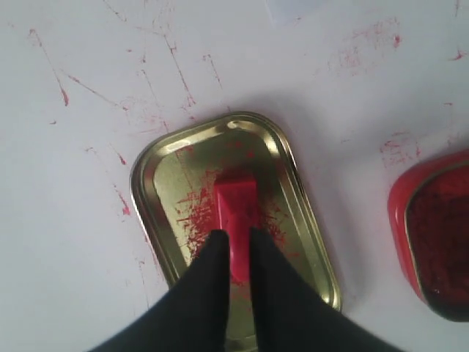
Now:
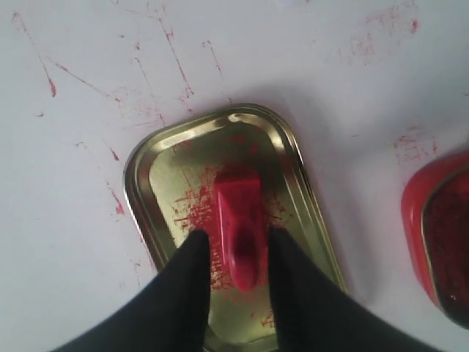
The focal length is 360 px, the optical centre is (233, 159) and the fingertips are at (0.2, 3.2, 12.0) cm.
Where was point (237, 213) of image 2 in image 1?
[235, 213]
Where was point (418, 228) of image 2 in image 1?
[403, 226]
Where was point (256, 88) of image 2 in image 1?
[253, 97]
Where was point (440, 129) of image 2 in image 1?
[422, 135]
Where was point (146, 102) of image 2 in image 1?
[151, 110]
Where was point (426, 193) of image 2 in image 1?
[409, 194]
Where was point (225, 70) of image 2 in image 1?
[224, 81]
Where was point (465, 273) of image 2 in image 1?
[448, 268]
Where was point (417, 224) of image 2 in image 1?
[401, 223]
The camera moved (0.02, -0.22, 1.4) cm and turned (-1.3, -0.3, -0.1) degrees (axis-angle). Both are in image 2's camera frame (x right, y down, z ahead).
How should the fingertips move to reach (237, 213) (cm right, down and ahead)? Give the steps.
Same point in image 1: (235, 213)
Lens distortion: small
Corrected for the turn = (235, 213) rotated by (1.3, 0.3, 0.1) degrees = (237, 205)
Shift in y = 205 - 213 = -8 px, too small to triangulate
Estimated depth ~ 14.8 cm
Right of the camera = (x - centre x) * depth / focal length = (237 - 233) * 14.8 / 360 = 0.2 cm
Down from the camera = (y - centre y) * depth / focal length = (213 - 159) * 14.8 / 360 = 2.2 cm
Offset = (right, down, depth) - fingertips = (0.2, 2.2, 14.8) - (0.2, 3.2, 12.0) = (0.0, -1.0, 2.8) cm
Is that point where the fingertips would close? no
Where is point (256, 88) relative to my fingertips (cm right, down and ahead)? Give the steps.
Same point in image 1: (253, 97)
Lens distortion: small
Corrected for the turn = (253, 97) rotated by (1.3, 0.3, 0.1) degrees = (255, 89)
Shift in x = 255 - 256 = -1 px, too small to triangulate
Estimated depth ~ 17.4 cm
Right of the camera = (x - centre x) * depth / focal length = (256 - 233) * 17.4 / 360 = 1.1 cm
Down from the camera = (y - centre y) * depth / focal length = (88 - 159) * 17.4 / 360 = -3.4 cm
Offset = (right, down, depth) - fingertips = (1.1, -3.4, 17.4) - (0.2, 3.2, 12.0) = (0.9, -6.6, 5.4) cm
Is that point where the fingertips would close? no
